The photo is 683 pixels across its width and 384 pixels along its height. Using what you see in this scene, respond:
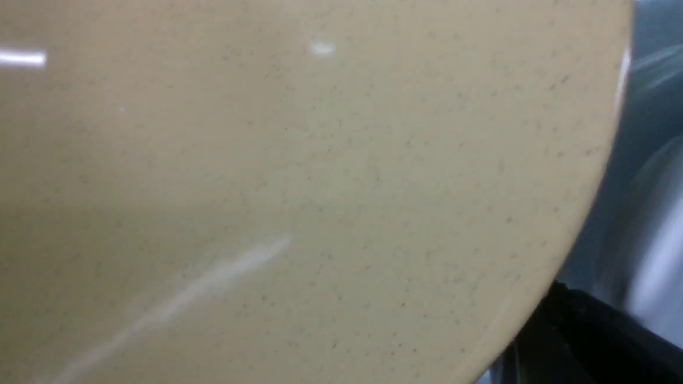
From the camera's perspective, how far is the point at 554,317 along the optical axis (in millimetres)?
101

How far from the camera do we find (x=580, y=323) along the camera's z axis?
0.325ft

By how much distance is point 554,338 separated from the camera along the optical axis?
95 mm

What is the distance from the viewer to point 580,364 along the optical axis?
0.09 metres

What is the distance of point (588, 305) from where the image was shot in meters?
0.10

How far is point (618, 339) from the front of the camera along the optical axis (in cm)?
9.1
